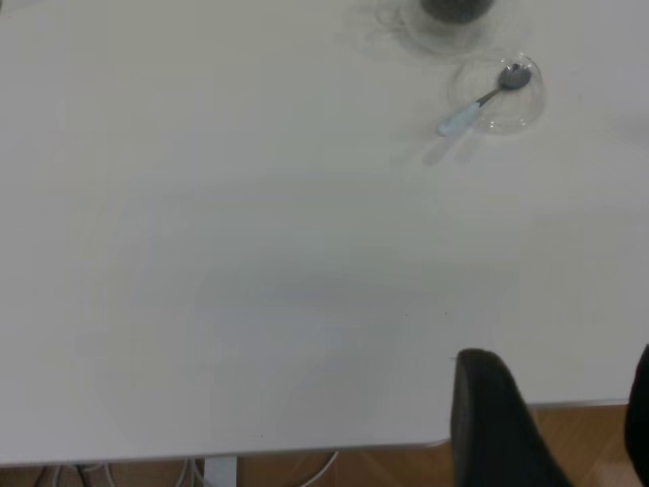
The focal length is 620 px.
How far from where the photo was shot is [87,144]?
1.807 ft

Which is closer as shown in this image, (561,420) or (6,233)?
(6,233)

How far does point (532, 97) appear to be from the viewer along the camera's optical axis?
0.573m

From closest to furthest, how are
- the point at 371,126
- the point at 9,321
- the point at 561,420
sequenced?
the point at 9,321 < the point at 371,126 < the point at 561,420

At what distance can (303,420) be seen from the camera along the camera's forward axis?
45.3 centimetres

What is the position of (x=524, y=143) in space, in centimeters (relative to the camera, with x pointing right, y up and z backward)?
(17.1, 9.5, -55.3)

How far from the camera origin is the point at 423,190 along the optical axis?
533 mm

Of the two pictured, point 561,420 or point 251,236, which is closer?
point 251,236

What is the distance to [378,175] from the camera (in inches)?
21.25

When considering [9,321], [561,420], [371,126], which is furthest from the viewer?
[561,420]

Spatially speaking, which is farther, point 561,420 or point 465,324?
point 561,420

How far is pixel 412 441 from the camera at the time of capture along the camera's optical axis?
1.471 ft

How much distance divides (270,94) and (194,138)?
0.269ft

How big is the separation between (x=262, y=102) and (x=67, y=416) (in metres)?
0.309

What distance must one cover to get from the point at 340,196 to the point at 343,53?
0.157 meters

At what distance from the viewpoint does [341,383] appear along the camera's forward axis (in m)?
0.464

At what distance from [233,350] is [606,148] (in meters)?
0.365

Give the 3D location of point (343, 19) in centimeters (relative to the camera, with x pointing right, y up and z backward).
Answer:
(1.2, 22.7, -61.4)

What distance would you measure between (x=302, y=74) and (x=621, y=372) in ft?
1.223

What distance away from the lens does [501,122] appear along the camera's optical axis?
0.562 m

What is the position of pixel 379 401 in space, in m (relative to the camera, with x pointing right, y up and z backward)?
(0.036, -0.111, -0.459)

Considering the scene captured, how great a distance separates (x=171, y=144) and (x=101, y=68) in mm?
111

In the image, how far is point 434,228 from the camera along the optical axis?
1.700ft
